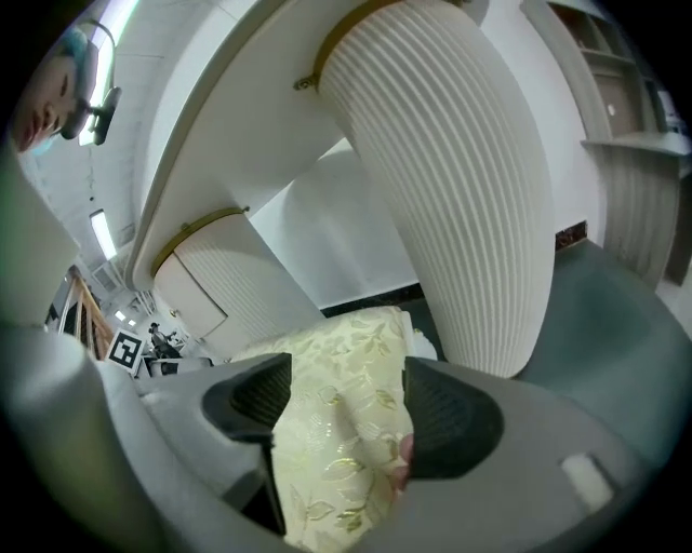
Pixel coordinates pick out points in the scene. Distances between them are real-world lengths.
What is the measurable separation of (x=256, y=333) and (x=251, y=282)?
14.9 centimetres

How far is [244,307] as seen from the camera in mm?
408

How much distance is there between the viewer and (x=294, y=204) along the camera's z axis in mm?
672

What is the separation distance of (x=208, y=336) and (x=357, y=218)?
0.657 meters

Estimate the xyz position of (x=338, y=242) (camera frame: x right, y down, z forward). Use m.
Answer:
(-0.034, -0.142, 0.712)

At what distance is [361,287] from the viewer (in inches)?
32.19

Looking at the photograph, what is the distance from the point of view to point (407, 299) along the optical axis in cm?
72.0

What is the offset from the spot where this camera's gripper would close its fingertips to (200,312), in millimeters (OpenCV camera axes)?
(-385, 50, 241)

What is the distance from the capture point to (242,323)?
0.403 m

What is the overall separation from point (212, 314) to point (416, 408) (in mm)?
492

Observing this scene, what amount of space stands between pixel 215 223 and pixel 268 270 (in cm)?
20.5

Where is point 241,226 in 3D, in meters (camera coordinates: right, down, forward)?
(-0.318, -0.146, 0.436)

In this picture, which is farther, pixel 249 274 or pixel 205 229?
pixel 249 274

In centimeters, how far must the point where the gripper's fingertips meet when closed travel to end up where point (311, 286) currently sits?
82.7

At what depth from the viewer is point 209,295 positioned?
347 millimetres

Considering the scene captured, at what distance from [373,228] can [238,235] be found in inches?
18.78

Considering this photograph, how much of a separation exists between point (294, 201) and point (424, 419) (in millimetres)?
767

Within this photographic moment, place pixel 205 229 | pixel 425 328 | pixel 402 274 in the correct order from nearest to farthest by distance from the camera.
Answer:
1. pixel 205 229
2. pixel 425 328
3. pixel 402 274

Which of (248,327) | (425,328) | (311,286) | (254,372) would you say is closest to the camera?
(254,372)

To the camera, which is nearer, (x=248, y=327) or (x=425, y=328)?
(x=248, y=327)

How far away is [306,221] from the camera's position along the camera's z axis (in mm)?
703

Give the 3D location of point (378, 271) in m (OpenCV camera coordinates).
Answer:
(0.147, -0.013, 0.735)

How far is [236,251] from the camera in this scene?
403 mm

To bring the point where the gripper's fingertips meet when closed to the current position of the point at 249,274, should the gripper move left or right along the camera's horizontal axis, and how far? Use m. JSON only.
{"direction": "left", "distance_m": 0.270}

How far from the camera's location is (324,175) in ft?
1.875

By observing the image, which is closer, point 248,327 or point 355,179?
point 248,327

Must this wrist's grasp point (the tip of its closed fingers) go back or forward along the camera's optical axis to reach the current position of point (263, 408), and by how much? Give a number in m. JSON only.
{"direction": "back", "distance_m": 0.046}
